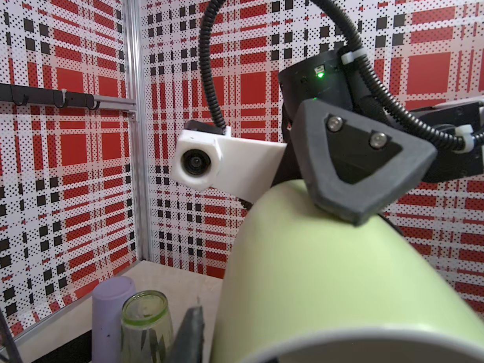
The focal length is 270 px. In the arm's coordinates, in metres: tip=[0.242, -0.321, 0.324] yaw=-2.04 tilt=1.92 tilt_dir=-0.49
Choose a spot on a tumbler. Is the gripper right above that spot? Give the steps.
Tumbler: at (107, 328)
Going straight down, the gripper lands at: (218, 319)
Gap right in the picture ≈ -0.171 m
Gap up in the picture ≈ 0.275 m, ignoring height (the point only appears below the landing spot because of the viewpoint)
Picture right, in the arm's axes = (cos(yaw), sin(yaw)) = (cos(-2.04), sin(-2.04)) = (-0.452, -0.892)
Picture up, in the arm's axes = (-sin(yaw), cos(yaw)) = (0.892, -0.452)
Move = gap right × picture right + gap up × picture up = -0.171 × (-0.452, -0.892) + 0.275 × (0.892, -0.452) = (0.323, 0.028) m
Goal = tip + move = (0.242, -0.321) + (0.323, 0.028) = (0.565, -0.293) m
Length of the move = √(0.323² + 0.028²) = 0.324 m
Lined up (within 0.02 m)? 0.324 ≥ 0.02, so no
